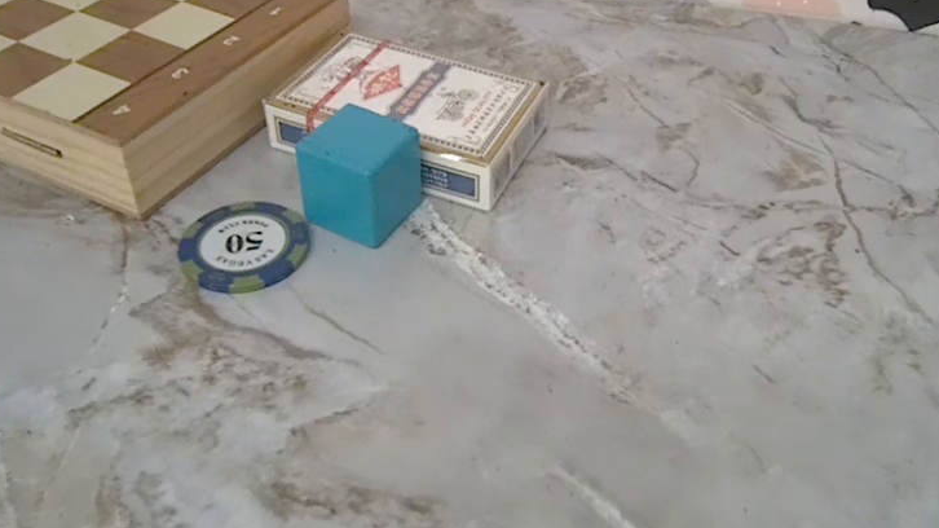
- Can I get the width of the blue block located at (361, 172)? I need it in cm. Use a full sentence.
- The blue block located at (361, 172) has a width of 4.3 cm.
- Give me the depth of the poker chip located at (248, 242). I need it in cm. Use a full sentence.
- Along the camera's viewing axis, the poker chip located at (248, 242) is 28.3 cm out.
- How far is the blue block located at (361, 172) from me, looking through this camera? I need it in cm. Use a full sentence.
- The distance from the camera to the blue block located at (361, 172) is 27.3 cm.
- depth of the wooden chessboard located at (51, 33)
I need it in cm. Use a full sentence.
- Seen from the camera, the wooden chessboard located at (51, 33) lies at a depth of 31.2 cm.
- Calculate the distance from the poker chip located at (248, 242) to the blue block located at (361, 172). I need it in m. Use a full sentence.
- In the real scene, the poker chip located at (248, 242) and the blue block located at (361, 172) are separated by 0.045 m, point to point.
